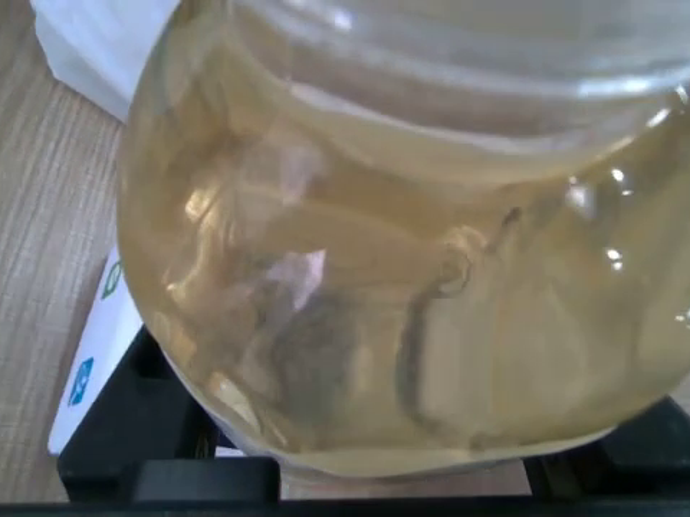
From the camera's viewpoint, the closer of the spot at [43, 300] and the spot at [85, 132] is the spot at [43, 300].
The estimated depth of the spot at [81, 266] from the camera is 189 mm.
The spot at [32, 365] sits 164 mm from the camera.
